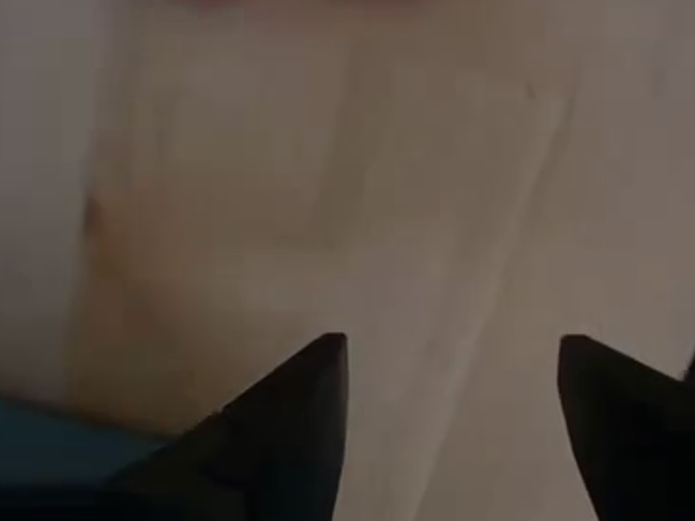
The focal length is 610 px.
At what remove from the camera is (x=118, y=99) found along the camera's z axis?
0.12 m

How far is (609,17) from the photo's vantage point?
0.399 feet

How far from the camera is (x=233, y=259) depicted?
13.7cm

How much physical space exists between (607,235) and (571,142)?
0.080ft

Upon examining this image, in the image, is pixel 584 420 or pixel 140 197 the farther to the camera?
pixel 140 197

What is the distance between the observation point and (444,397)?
0.499ft

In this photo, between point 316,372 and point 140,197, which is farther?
point 140,197

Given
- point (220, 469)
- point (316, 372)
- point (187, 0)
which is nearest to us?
point (220, 469)

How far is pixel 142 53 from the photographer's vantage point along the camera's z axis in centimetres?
12.2

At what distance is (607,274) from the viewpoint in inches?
5.58

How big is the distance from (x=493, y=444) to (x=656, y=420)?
0.09 m

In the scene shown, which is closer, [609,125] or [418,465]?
[609,125]

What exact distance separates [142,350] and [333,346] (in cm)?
6.3

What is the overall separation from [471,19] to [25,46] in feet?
0.28

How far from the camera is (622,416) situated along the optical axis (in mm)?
79

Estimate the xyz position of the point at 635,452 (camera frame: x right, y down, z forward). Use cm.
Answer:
(3.7, 2.5, 7.6)

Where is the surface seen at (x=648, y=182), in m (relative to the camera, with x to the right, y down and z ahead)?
(0.069, -0.018, 0.134)

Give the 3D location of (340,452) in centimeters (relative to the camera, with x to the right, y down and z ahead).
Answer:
(-0.1, 3.0, 9.7)

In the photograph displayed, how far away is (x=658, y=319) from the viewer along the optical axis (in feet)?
0.48

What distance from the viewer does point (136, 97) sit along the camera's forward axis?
0.409 feet

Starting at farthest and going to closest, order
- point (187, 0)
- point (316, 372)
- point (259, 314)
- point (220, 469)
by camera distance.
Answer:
point (259, 314), point (187, 0), point (316, 372), point (220, 469)

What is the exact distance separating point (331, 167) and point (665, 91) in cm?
7.4

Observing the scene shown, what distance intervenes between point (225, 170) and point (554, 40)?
2.89 inches
